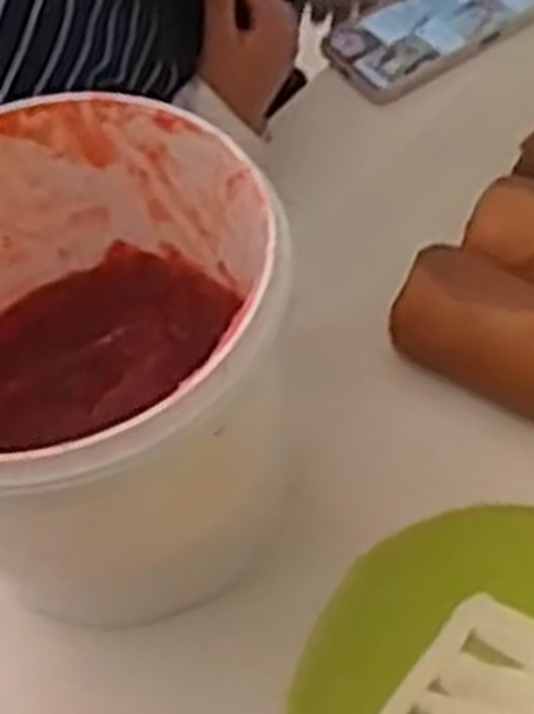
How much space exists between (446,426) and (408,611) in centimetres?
11.3

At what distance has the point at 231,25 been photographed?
762 mm

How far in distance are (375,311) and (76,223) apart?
172mm

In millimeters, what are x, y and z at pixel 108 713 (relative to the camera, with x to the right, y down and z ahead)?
(-79, 179, 686)

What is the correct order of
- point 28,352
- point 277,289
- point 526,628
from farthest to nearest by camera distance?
point 28,352 > point 526,628 > point 277,289

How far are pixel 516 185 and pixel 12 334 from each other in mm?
300

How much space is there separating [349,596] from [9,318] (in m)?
0.234

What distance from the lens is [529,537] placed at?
657 mm

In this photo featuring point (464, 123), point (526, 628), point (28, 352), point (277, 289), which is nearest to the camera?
point (277, 289)

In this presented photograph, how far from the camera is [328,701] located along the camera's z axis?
0.630 meters

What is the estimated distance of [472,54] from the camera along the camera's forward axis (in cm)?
88.8

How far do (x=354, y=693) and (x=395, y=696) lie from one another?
0.019 m

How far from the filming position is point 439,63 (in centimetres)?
88.7

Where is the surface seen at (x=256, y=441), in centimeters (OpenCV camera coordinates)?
(-0.5, 4.4, 70.0)

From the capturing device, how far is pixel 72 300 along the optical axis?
0.720 m

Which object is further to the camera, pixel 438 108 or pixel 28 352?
pixel 438 108

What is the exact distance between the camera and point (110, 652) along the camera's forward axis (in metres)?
0.696

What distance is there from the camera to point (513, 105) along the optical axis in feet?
2.727

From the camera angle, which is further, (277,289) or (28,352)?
(28,352)

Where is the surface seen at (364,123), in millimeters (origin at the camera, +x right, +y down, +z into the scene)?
(65, -156, 862)

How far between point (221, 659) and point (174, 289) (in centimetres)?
19.5

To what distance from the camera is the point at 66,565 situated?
0.696 meters
